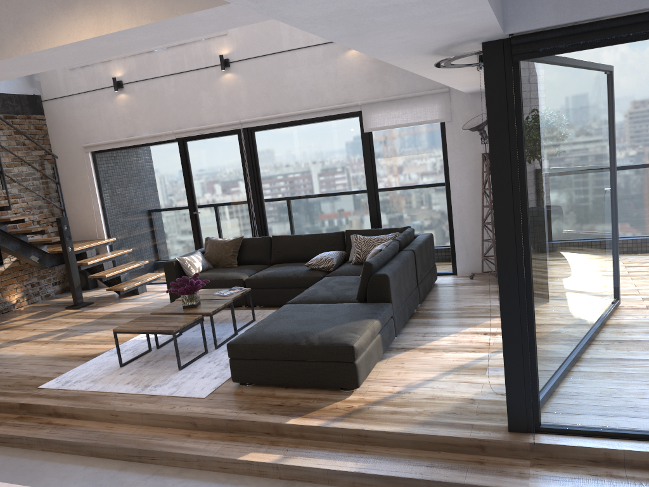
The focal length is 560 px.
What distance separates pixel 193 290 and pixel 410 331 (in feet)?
6.59

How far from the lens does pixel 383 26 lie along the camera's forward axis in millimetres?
2074

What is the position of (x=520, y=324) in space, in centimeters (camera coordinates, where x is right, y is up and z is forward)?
(102, -38, 294)

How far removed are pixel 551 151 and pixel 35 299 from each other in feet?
25.0

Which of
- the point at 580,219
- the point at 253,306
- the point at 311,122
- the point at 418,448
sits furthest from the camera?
the point at 311,122

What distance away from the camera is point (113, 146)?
8.04m

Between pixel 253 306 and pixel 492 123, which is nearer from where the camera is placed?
pixel 492 123

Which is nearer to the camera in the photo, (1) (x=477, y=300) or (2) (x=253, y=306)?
(1) (x=477, y=300)

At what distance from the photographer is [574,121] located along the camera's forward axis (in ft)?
8.82

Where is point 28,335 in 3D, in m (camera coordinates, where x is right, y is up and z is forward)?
(-3.33, -0.94, 6.33)

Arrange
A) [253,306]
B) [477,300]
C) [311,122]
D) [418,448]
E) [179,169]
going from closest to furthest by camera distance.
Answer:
[418,448] → [477,300] → [253,306] → [311,122] → [179,169]

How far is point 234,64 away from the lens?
7111 mm

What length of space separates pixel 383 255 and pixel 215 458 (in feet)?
7.55

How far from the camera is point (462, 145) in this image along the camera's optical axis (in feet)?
20.7

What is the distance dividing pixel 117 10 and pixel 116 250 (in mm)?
6672

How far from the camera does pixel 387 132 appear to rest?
6.67 metres

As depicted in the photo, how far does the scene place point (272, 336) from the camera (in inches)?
160

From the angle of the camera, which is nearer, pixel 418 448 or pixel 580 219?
pixel 580 219

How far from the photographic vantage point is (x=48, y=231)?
8361mm

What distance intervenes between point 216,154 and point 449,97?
10.4 ft

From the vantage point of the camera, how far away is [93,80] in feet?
26.1

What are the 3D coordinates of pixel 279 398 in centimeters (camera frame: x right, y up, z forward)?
(-31, -101, 387)

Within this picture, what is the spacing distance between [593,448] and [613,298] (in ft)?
2.52
